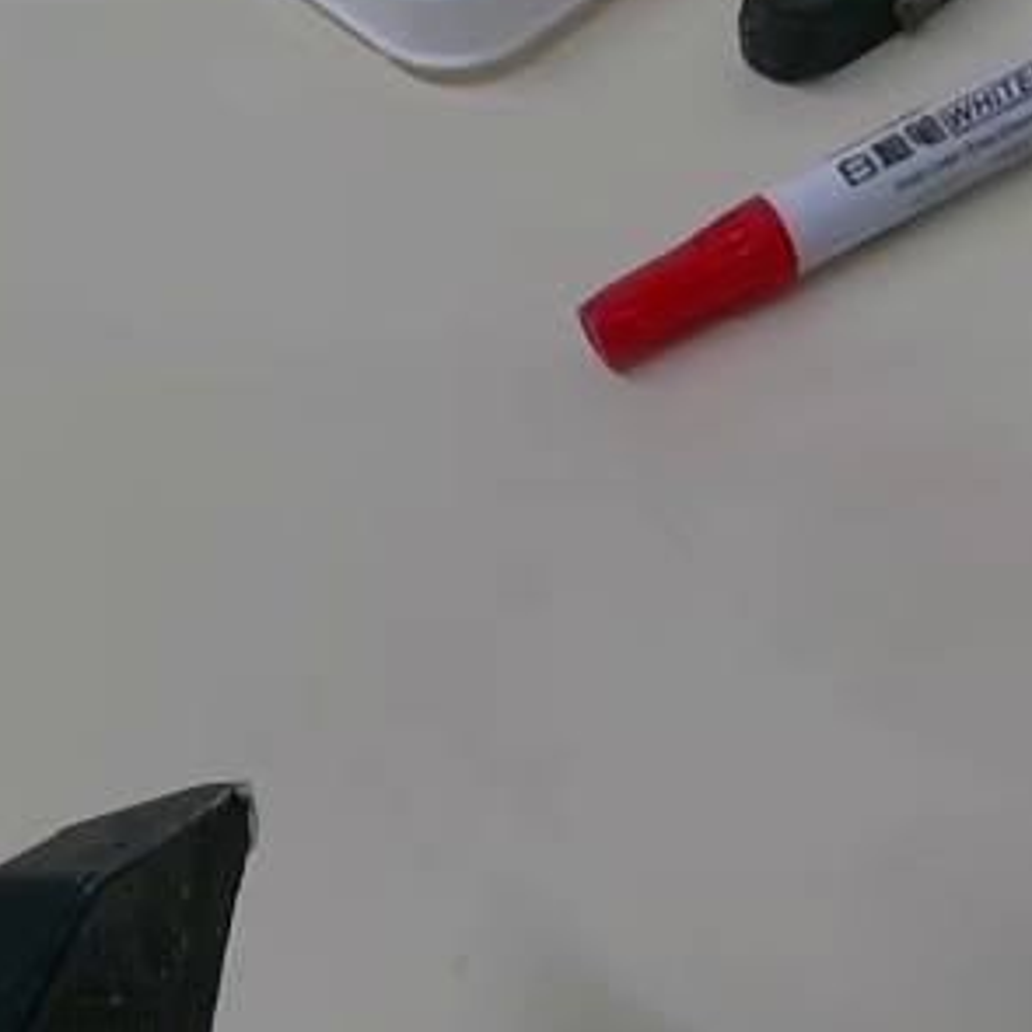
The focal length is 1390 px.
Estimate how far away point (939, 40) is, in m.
0.228
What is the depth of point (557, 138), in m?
0.231
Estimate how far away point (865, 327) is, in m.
0.205
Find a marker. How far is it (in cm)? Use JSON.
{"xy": [946, 148], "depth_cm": 20.6}
